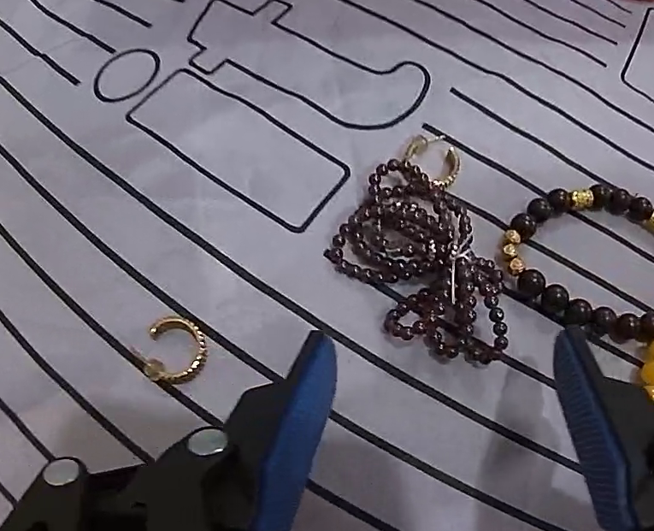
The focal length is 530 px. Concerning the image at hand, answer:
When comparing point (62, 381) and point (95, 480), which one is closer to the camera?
point (95, 480)

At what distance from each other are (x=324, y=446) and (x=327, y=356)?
0.093 feet

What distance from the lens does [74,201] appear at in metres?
0.15

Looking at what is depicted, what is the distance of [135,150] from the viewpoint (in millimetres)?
160

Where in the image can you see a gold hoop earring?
[176, 348]

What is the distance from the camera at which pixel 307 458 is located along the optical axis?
9.7cm

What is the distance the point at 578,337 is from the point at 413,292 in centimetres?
5.0

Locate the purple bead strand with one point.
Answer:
(417, 261)

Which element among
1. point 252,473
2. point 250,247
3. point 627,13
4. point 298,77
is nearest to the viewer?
point 252,473

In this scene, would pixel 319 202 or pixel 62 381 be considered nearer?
pixel 62 381

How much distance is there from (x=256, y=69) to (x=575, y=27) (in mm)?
136

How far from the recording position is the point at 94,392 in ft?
0.42

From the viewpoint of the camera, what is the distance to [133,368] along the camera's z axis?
0.13 m

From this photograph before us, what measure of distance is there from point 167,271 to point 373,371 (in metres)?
0.06

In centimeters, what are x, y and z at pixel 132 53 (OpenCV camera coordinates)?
(-7.7, -7.6, 17.8)

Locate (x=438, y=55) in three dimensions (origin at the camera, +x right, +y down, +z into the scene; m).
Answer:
(0.039, -0.077, 0.179)

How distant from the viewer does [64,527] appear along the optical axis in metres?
0.07

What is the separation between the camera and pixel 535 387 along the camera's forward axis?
0.13 m

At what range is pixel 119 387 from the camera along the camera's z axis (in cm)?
13.0
